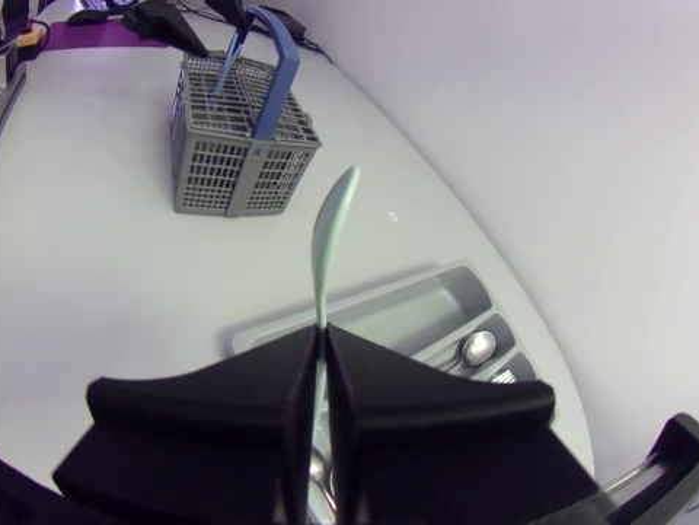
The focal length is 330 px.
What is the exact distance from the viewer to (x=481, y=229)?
723 mm

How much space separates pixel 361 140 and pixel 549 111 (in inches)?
16.42

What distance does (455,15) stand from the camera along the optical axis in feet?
2.063

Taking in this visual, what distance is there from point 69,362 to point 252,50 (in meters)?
0.884

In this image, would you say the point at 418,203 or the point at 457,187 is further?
the point at 457,187

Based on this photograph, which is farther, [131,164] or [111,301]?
[131,164]

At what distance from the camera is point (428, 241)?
56.2 cm

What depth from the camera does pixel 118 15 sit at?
584 mm

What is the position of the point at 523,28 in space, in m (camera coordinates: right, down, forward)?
(0.397, -0.502, 0.518)

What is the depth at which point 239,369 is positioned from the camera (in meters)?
0.063

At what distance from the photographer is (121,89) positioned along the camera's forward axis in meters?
0.414

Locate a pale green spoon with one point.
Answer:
(331, 232)

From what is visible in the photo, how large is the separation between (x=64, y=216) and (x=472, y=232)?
705mm

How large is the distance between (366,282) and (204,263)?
20.3 cm

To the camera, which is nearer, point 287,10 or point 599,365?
point 599,365

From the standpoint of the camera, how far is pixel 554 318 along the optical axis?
61.2 centimetres

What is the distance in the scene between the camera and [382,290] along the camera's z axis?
1.171 ft

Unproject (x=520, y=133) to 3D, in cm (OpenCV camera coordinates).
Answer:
(37.2, -26.9, 60.5)
